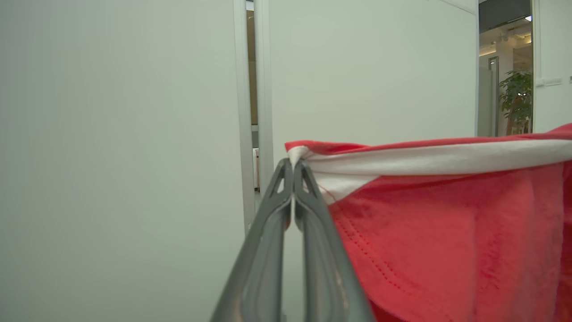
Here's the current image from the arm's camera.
dist the spot at pixel x=404, y=104 to the spot at pixel x=73, y=187 (cm)	91.6
camera range to the spot at pixel x=423, y=25 (cm)	74.2
depth at the spot at pixel x=380, y=112 (cm)	69.8
the spot at pixel x=125, y=134 depth value (cm)	45.9
